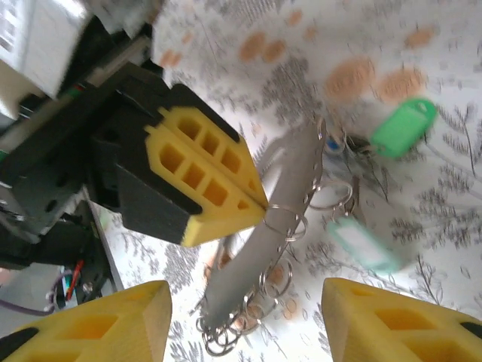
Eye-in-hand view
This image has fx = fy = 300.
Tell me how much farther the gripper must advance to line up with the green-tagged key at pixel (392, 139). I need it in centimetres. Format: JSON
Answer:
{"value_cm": 10.8}
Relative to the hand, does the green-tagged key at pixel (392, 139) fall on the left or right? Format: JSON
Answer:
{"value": "right"}
